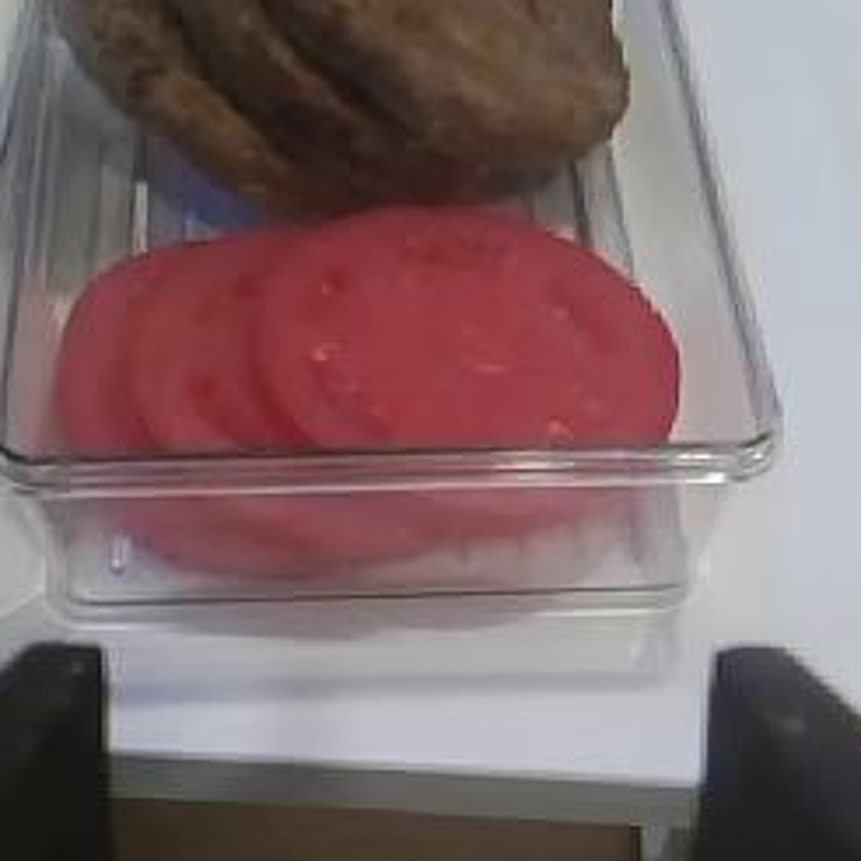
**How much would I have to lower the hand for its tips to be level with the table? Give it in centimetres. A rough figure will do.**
16 cm

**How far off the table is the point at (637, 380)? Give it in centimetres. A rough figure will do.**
2 cm

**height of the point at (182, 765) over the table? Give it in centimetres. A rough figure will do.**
0 cm

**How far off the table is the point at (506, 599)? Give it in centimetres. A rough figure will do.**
0 cm

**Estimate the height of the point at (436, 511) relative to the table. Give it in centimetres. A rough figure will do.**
3 cm

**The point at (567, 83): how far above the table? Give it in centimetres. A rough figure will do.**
3 cm

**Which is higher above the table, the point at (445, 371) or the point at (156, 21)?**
the point at (156, 21)

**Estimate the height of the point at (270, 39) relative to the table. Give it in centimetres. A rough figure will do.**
5 cm

